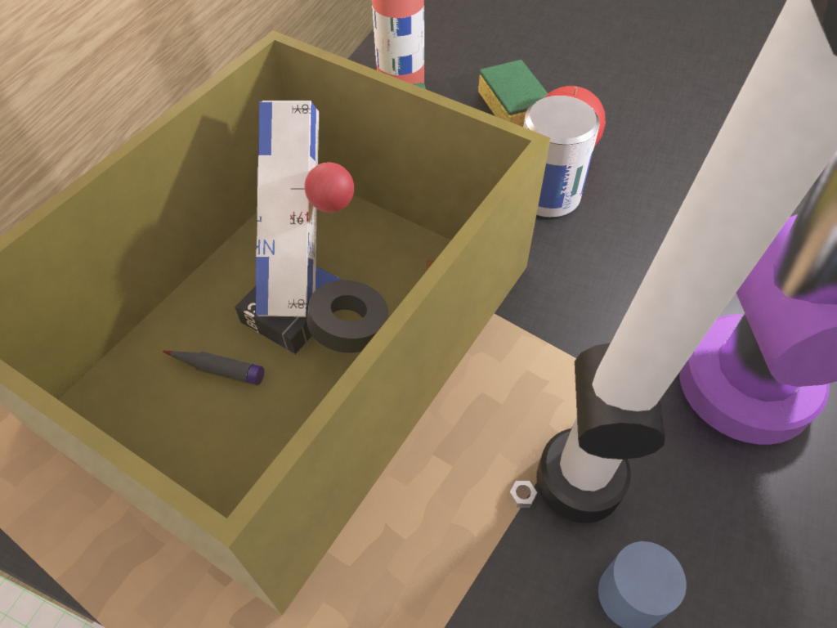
- Depth to the can @ (564, 150), please. In centimetres, please. Number only.
= 66.5
- Estimate the camera's range to the sponge @ (510, 90). In centimetres, please. Number only.
= 82.5
- Say the depth of the ball @ (328, 187). In centimetres, please. Number only.
= 57.0
- I need the actual distance from the can @ (564, 150) to the box @ (285, 208), not the on-screen one. In centimetres, please. Number only.
= 27.7
- Measure how much further back pixel (78, 241) is relative to pixel (152, 479). In centimetres, please. Number only.
= 16.2
